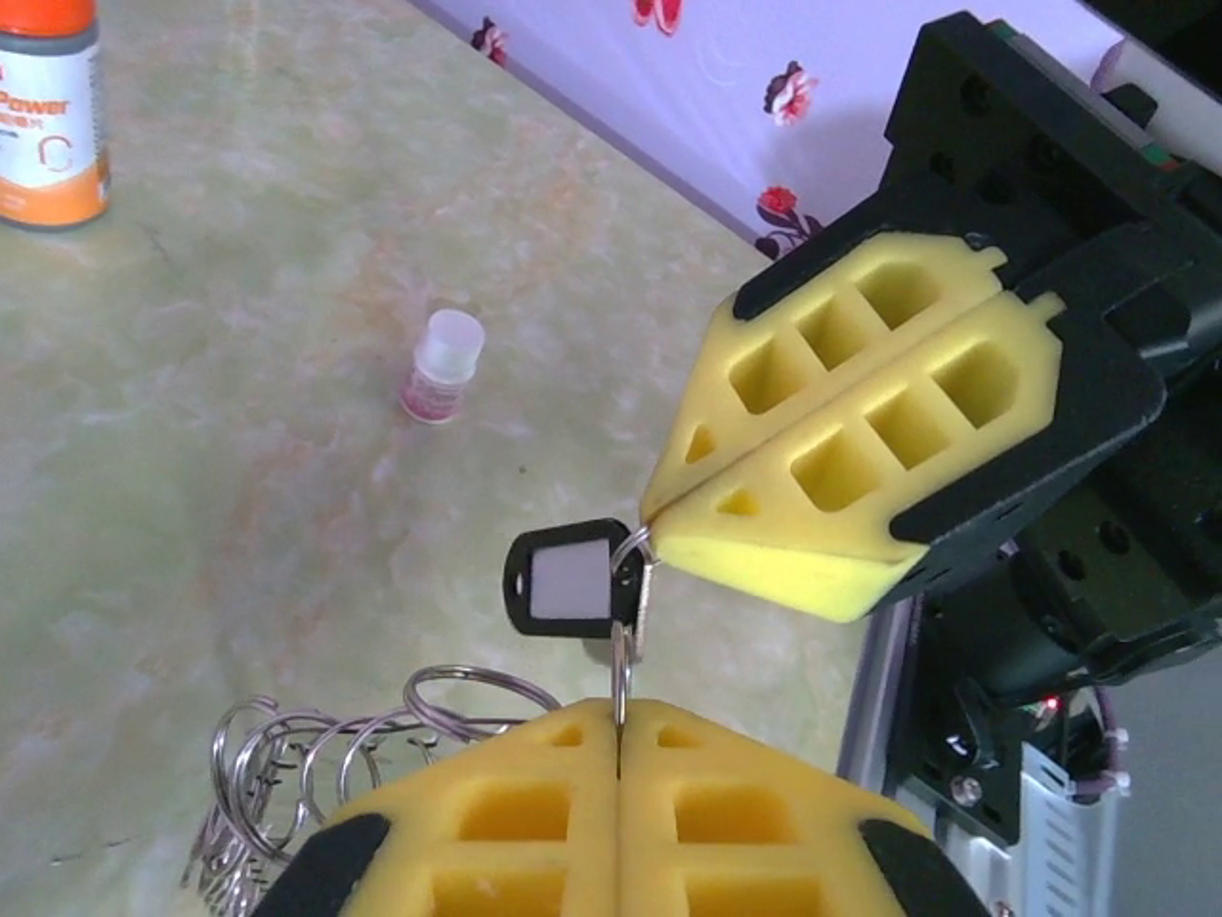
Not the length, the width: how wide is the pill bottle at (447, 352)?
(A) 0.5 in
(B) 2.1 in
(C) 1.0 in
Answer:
(C) 1.0 in
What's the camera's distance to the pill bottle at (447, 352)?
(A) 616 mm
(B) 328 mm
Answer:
(B) 328 mm
